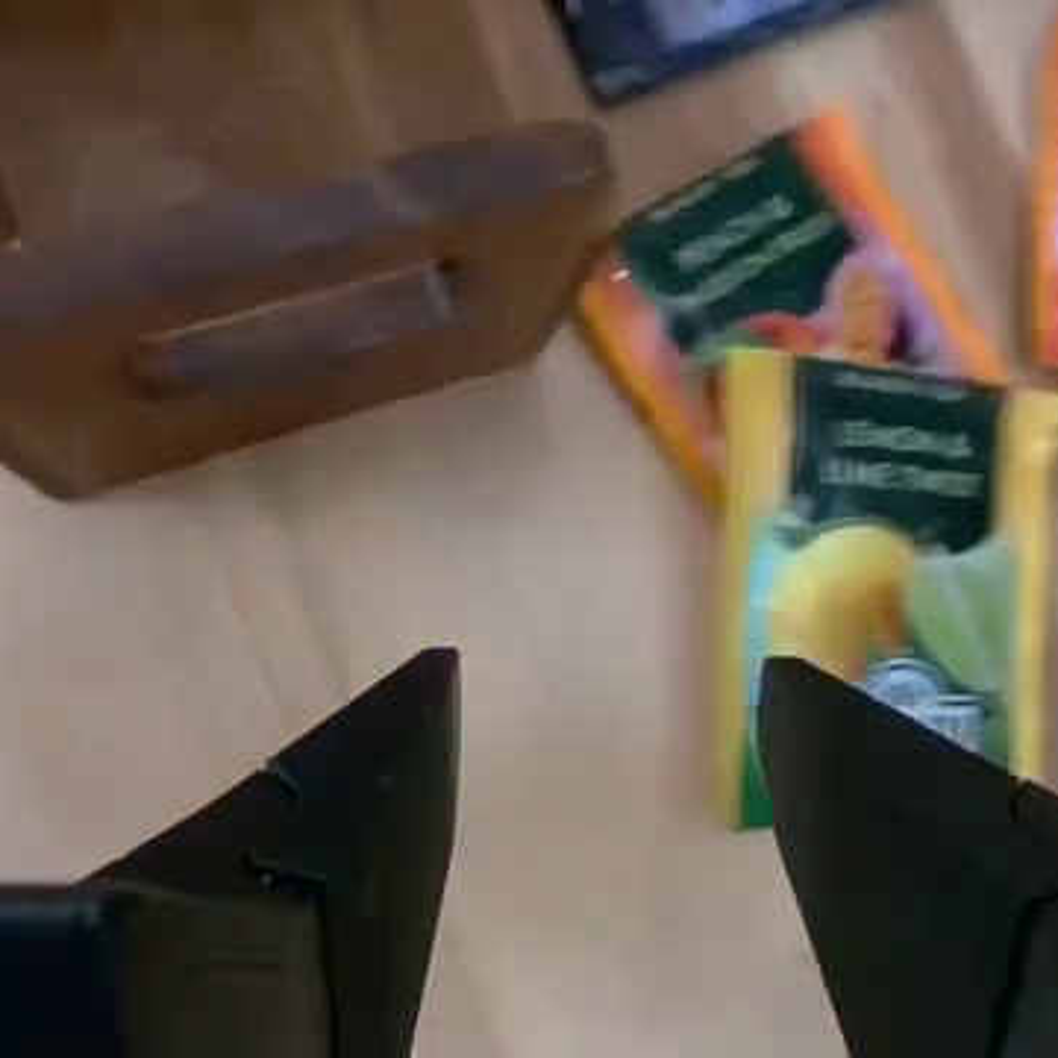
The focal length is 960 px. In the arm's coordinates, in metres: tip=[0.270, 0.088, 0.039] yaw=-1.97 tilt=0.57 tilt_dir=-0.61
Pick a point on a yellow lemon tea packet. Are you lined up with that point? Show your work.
Yellow lemon tea packet: pixel (874, 574)
Going straight down, the gripper lands at: (572, 711)
Error right in the image: about 0.049 m
Error up in the image: about 0.022 m
Image right, in the arm's axes = (cos(yaw), sin(yaw)) = (cos(-1.97), sin(-1.97)) = (-0.389, -0.921)
Image up, in the arm's axes = (-sin(yaw), cos(yaw)) = (0.921, -0.389)
Move = error right * image right + error up * image up = 0.049 * (-0.389, -0.921) + 0.022 * (0.921, -0.389) = (0.001, -0.054) m
New position = tip + move = (0.270, 0.088) + (0.001, -0.054) = (0.271, 0.034) m
Distance to move = sqrt(0.001^2 + (-0.054)^2) = 0.054 m
Lined up (within 0.02 m)? 0.054 >= 0.02, so no
